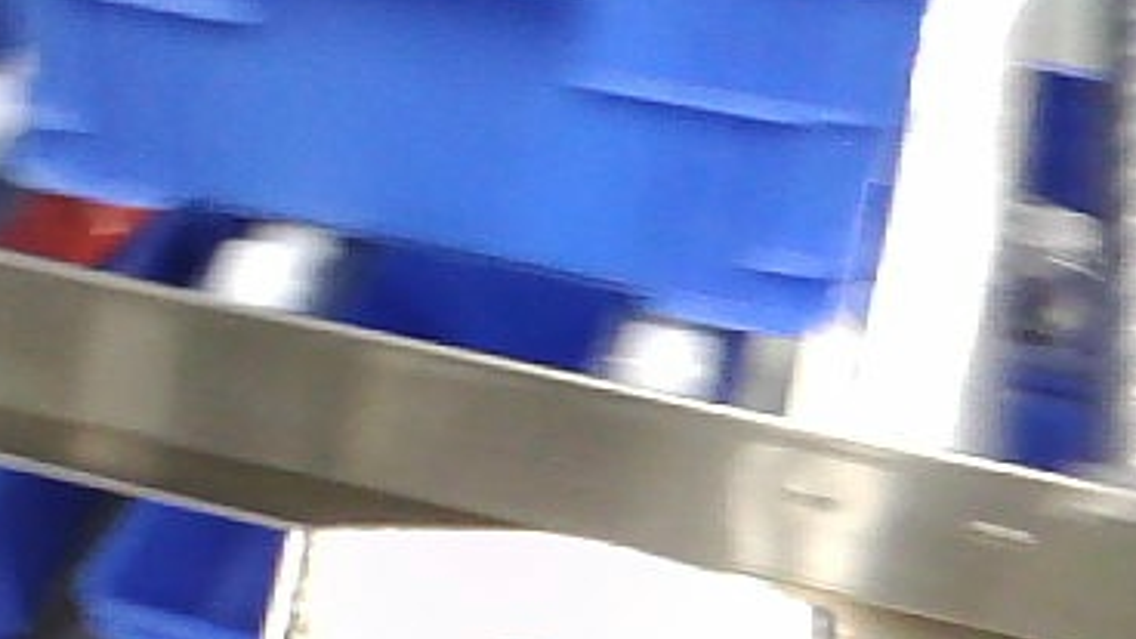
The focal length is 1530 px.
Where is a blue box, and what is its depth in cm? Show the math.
Location: (600, 44)
Edge pixels: (38, 72), (909, 72)
Apparent size = 909 - 38 = 871 px
True size ≈ 29.3 cm
Depth = focal length * true size / apparent size = 1530 * 29.3 / 871 = 51.5 cm
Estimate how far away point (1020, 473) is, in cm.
44.5
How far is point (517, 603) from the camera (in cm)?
11.7
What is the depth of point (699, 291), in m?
0.53
